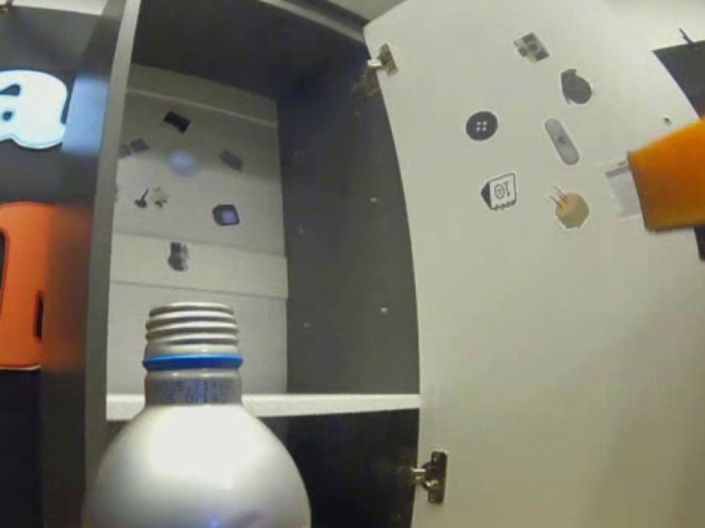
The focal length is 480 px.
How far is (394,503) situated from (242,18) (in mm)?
717

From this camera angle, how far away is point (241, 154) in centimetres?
75.4

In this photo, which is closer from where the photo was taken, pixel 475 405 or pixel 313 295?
pixel 475 405

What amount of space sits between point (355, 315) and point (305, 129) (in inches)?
14.31

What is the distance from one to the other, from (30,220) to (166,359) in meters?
0.693

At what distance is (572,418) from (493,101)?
0.352 metres

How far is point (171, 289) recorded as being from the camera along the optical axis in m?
0.598

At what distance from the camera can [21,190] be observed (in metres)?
0.632

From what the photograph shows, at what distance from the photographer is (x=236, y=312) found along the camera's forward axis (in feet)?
2.164

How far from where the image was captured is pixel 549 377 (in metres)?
0.384

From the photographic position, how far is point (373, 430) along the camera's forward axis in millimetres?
519

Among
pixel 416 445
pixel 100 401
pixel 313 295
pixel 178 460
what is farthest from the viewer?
pixel 313 295

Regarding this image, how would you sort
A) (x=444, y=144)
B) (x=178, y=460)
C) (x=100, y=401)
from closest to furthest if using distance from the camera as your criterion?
(x=178, y=460), (x=100, y=401), (x=444, y=144)

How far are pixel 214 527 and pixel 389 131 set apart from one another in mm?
589

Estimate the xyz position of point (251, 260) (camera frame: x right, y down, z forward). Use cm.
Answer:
(-14.9, -0.7, 69.6)

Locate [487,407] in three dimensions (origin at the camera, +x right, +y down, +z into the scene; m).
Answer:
(0.135, 0.142, 0.421)

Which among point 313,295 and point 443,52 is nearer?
point 443,52

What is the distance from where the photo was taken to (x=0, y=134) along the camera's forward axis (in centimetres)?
63.9

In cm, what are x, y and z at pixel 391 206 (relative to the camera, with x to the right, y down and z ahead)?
(5.0, -8.0, 58.8)

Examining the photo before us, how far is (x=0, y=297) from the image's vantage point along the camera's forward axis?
1.841 feet

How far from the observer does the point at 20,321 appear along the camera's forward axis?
1.873 ft

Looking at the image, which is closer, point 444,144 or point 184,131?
point 444,144

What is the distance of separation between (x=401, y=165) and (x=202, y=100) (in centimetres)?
38.3
